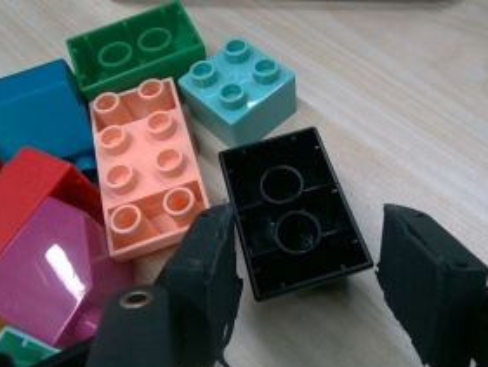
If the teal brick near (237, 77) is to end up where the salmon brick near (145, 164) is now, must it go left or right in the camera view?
left
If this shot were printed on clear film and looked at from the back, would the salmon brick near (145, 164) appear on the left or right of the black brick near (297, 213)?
right
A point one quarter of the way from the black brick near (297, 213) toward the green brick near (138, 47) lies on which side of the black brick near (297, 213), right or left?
left
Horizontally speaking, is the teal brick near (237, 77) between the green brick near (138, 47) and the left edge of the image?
no
